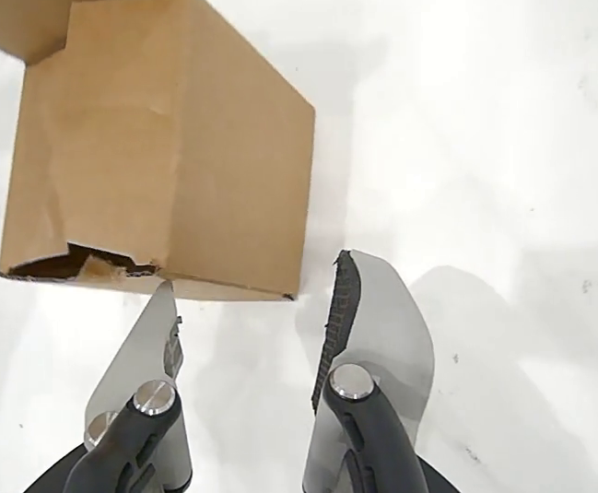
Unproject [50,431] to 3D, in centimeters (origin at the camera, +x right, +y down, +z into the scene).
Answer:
(-14.6, 10.8, 23.8)

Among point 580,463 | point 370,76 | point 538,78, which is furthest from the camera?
point 370,76

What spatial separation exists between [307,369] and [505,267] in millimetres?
81

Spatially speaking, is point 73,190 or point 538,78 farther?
point 538,78

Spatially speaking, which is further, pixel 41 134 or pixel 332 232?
pixel 332 232

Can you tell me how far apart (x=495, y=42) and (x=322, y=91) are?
67 mm

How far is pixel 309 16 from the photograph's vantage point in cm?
19.7

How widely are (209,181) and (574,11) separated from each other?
131 mm

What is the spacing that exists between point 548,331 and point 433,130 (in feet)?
0.256

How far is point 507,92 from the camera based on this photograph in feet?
0.506

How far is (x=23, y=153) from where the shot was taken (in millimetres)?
146

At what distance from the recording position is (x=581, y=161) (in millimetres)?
140

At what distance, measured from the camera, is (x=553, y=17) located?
150mm

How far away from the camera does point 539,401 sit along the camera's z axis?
0.135 metres

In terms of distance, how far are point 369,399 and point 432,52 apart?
138 millimetres

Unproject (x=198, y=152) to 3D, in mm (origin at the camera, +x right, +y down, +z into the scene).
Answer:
(-30, -26, 125)

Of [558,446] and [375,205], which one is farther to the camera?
[375,205]

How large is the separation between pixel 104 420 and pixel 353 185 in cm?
12.5

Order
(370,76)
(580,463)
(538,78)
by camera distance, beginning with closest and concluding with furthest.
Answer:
(580,463) → (538,78) → (370,76)

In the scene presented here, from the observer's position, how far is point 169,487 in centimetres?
8.0

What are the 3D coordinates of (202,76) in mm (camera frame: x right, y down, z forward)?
(-29, -48, 127)

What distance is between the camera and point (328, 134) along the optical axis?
0.604 ft

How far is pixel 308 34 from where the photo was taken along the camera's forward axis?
19.6 cm
